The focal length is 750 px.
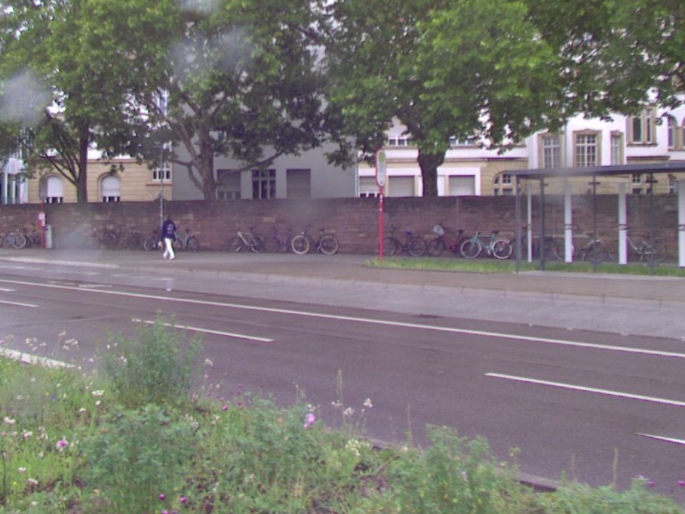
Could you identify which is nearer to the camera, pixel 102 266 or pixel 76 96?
pixel 102 266

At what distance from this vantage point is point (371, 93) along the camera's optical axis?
76.0ft

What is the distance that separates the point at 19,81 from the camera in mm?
27946

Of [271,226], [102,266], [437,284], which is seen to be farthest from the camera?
[271,226]

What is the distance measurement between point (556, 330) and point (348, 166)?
85.7ft

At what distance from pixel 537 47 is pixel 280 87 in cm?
1299

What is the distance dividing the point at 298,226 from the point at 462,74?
11.4 m

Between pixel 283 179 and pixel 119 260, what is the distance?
15.7 meters

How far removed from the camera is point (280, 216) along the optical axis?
3073cm

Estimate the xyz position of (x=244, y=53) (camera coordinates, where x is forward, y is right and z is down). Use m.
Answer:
(23.41, -3.14, -6.28)

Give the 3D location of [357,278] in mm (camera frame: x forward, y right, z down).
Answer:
(19123, 330, 520)

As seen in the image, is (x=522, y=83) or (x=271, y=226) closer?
(x=522, y=83)

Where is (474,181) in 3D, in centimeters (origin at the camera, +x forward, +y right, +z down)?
(5792, 978, -559)

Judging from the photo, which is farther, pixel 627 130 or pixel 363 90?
pixel 627 130

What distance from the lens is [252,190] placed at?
42.7 metres

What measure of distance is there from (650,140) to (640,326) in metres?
49.6

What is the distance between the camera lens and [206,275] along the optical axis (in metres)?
22.2

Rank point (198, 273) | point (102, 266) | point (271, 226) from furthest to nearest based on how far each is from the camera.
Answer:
point (271, 226), point (102, 266), point (198, 273)

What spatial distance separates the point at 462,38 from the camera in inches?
836

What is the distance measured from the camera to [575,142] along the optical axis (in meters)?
53.8

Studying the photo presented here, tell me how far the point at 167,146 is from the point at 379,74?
1644 cm

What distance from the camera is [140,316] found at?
12157 mm

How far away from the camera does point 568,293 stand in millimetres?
15431
